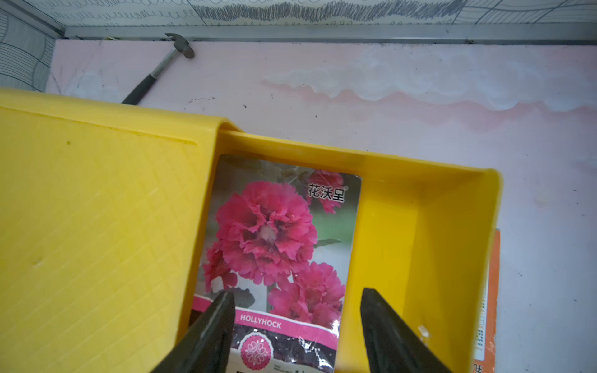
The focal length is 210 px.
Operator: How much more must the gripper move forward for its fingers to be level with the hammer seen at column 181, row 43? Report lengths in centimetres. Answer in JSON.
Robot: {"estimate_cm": 36.7}
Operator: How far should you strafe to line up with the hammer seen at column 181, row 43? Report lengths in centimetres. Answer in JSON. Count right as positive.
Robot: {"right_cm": -20.5}
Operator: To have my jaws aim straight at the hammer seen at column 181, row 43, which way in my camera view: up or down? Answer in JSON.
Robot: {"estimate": "up"}
